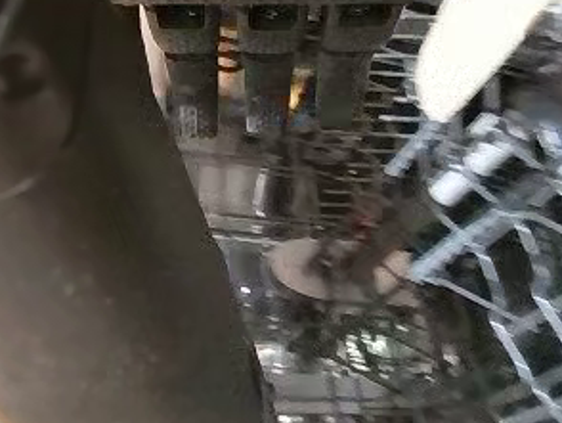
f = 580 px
Q1. How much more remote from the camera is point column 375, row 22 than point column 352, row 0 (centimeters)? Leave out the unit.
A1. 4

Q2. What is the depth value of point column 79, row 201 (centimeters)? Leave out the unit.
A2. 5

Q3. What's the distance between point column 132, row 6 and point column 383, row 16 (centimeters)? Leave out the unit.
A3. 5

